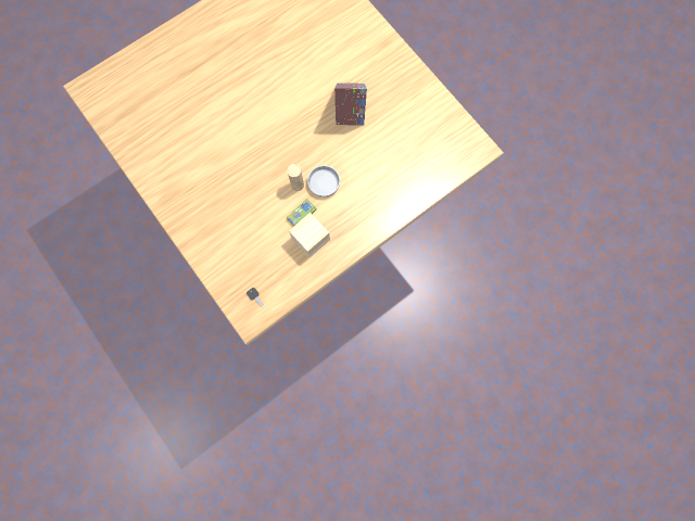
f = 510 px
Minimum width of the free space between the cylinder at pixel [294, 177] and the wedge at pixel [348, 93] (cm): 15.5
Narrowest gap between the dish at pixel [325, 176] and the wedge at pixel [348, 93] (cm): 10.9
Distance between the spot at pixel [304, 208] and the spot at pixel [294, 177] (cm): 8.5
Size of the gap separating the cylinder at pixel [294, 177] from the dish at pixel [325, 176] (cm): 0.9
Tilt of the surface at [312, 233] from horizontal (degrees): 0
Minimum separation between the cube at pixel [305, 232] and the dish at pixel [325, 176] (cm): 5.5
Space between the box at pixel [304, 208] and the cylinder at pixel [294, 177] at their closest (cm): 2.7
